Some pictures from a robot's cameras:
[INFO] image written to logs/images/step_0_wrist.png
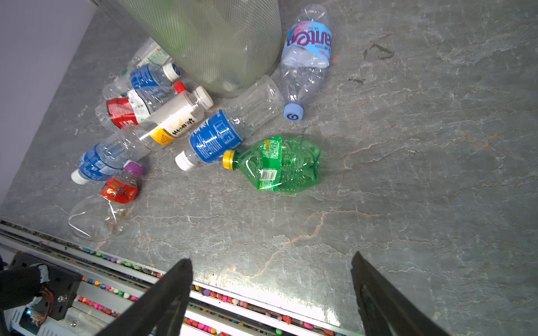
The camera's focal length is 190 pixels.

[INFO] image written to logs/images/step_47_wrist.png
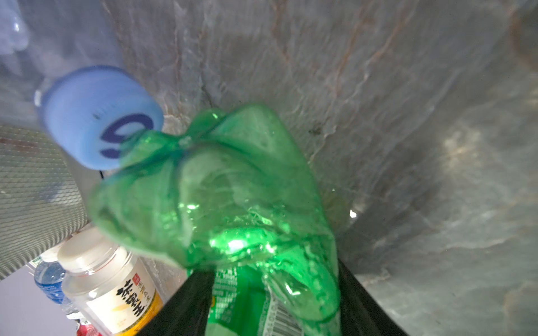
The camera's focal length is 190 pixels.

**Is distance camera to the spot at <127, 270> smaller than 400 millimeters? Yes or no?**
Yes

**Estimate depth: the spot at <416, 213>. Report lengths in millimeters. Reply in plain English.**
Depth: 68 millimeters.

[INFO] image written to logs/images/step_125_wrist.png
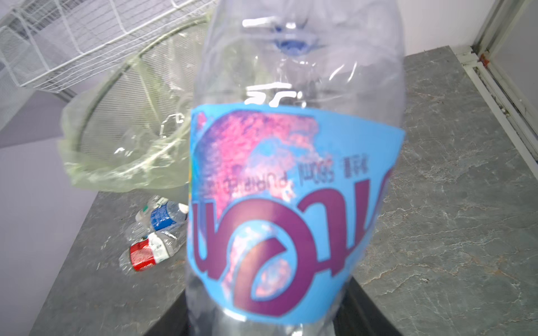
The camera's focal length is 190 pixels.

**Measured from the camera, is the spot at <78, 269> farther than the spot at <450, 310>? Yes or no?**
Yes

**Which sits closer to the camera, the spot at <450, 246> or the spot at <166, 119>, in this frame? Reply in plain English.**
Closer: the spot at <450, 246>

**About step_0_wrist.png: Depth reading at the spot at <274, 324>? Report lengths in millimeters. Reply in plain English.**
The camera is 280 millimeters from the spot at <274, 324>.

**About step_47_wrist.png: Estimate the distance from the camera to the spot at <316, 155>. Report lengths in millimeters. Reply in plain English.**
Looks like 74 millimeters.

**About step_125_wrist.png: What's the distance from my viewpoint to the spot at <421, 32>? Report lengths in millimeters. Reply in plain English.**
That's 443 millimeters.

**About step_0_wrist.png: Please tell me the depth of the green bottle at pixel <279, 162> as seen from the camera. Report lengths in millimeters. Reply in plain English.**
295 millimeters.

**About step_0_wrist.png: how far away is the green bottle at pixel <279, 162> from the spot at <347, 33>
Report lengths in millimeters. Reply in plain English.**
Around 280 millimeters.

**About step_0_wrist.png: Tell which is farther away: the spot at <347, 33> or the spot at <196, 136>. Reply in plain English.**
The spot at <347, 33> is farther.

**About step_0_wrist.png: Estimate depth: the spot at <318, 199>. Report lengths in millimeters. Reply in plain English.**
I'd estimate 295 millimeters.

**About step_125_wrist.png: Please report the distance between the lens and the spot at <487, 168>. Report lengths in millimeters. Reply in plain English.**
I'd say 319 millimeters.

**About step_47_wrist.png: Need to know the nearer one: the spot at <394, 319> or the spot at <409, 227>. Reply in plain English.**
The nearer one is the spot at <409, 227>.

